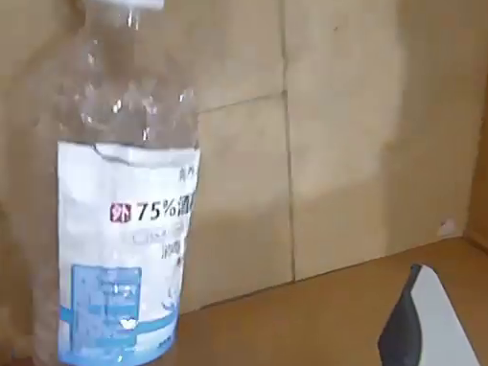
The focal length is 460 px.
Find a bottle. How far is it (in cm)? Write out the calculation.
Location: (116, 153)
Opposite edges: (35, 159), (198, 168)
Size in pixels = √((198 − 35)² + (168 − 159)²) = 163 px
Real size ≈ 5.7 cm
Distance = focal length × real size ÷ size in pixels = 460 × 5.7 ÷ 163 = 16.1 cm
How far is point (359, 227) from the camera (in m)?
0.267
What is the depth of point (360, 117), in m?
0.234
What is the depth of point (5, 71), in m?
0.187
